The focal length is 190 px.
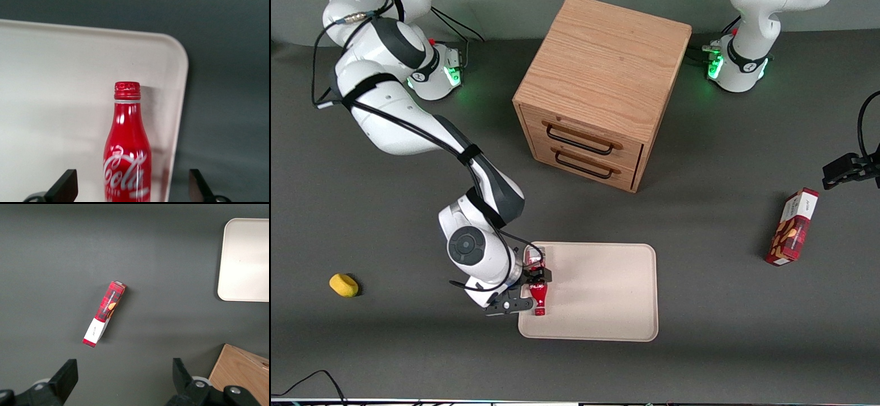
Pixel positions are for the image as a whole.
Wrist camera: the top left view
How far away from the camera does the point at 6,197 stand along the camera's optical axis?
27.0cm

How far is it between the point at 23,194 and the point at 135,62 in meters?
0.239

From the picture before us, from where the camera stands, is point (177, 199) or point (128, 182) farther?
point (177, 199)

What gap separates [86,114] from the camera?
25.0 cm

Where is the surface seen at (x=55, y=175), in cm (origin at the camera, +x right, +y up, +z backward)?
(-10.7, -10.1, -25.7)

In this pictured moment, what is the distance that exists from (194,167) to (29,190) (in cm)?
22.8

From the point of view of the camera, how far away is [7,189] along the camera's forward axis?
27.0 centimetres

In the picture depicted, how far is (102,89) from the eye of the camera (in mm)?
246

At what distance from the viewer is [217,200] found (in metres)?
0.091

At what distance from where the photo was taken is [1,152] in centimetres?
27.2

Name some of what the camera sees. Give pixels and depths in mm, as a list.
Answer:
- tray [47,87]: 259 mm
- bottle [128,156]: 184 mm

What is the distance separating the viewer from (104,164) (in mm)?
195

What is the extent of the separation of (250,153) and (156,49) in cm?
16.8

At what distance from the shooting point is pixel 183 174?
229 mm

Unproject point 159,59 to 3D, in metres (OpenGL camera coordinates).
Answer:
(0.030, 0.052, -0.234)

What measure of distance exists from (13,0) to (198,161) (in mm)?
324

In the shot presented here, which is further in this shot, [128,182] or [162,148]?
[162,148]

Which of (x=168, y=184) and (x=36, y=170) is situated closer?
(x=168, y=184)
